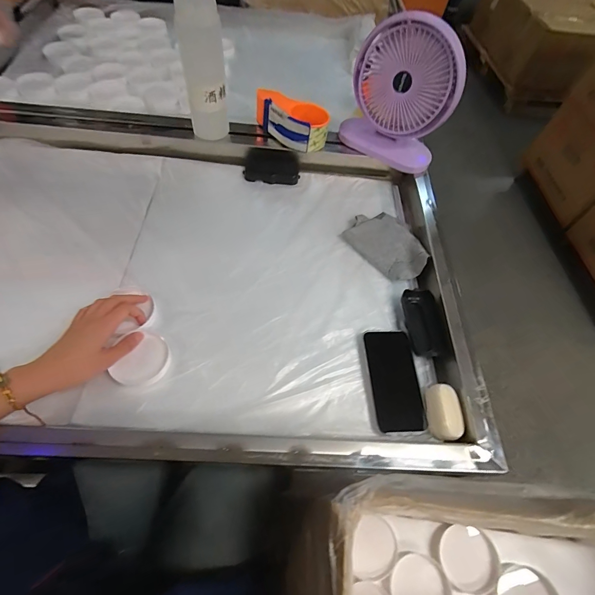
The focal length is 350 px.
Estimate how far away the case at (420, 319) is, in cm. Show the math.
Opposite edges: (417, 289), (429, 358)
Real size: about 10.9 cm
Size in the image = sqrt((429 - 417)^2 + (358 - 289)^2) = 70 px
Depth = focal length * real size / size in the image = 350 * 10.9 / 70 = 54.5 cm
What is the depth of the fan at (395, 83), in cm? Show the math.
Opposite edges: (437, 16), (371, 157)
Real size: about 28.5 cm
Size in the image = sqrt((437 - 371)^2 + (157 - 16)^2) = 156 px
Depth = focal length * real size / size in the image = 350 * 28.5 / 156 = 63.9 cm
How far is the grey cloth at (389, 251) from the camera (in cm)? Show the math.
Opposite edges: (355, 217), (421, 273)
Real size: about 15.4 cm
Size in the image = sqrt((421 - 355)^2 + (273 - 217)^2) = 87 px
Depth = focal length * real size / size in the image = 350 * 15.4 / 87 = 62.0 cm
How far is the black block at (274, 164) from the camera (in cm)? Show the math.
Opposite edges: (243, 164), (299, 168)
Real size: about 11.4 cm
Size in the image = sqrt((299 - 243)^2 + (168 - 164)^2) = 56 px
Depth = focal length * real size / size in the image = 350 * 11.4 / 56 = 71.2 cm
